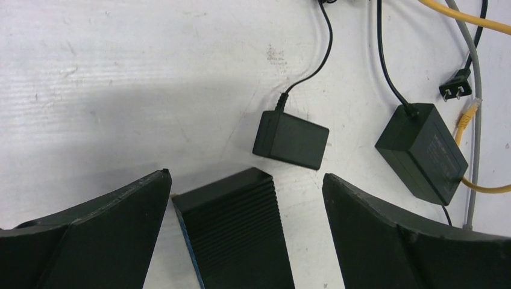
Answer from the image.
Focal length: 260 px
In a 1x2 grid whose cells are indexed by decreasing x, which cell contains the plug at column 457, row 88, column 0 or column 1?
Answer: column 0
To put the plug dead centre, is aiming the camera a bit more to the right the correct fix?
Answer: yes
